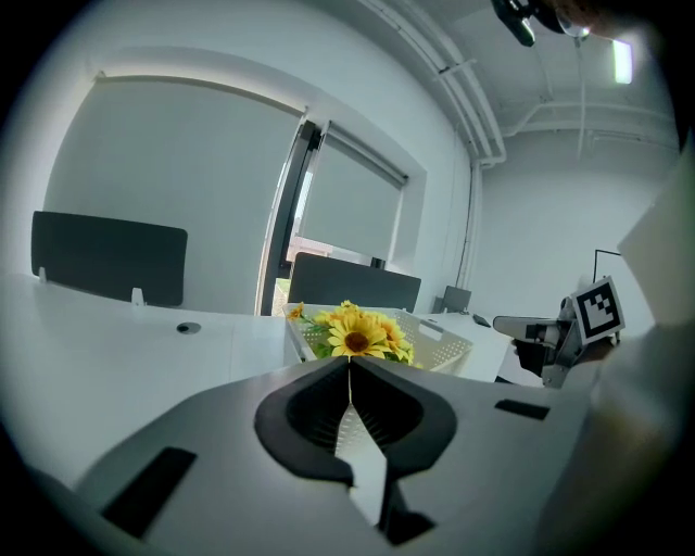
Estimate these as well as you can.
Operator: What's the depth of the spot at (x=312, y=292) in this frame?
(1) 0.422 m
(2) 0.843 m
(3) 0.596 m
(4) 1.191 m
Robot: (3)
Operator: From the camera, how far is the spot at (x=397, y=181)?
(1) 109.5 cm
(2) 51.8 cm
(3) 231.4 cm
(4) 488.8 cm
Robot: (1)
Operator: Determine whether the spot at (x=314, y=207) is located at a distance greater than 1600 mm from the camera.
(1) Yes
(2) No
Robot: (2)
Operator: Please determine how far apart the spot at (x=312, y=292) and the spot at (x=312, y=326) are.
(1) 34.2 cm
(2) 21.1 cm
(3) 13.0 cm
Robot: (1)
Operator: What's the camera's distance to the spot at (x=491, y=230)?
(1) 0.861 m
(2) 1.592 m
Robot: (2)
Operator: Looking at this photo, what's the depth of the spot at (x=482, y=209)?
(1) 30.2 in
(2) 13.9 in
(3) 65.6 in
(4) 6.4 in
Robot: (3)
